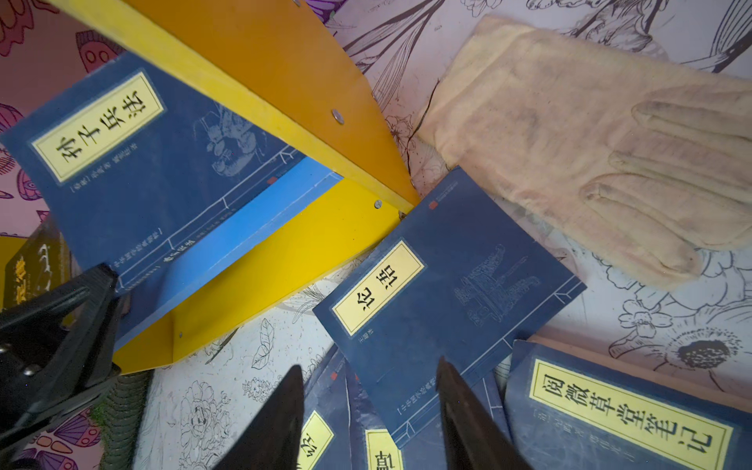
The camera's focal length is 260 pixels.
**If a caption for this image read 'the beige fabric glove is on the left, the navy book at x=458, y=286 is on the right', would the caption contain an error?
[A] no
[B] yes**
B

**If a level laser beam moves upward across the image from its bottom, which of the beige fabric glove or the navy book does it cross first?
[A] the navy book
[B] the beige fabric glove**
A

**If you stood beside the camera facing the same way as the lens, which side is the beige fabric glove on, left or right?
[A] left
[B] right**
B

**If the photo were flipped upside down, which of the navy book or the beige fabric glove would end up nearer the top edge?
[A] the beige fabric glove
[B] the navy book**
B

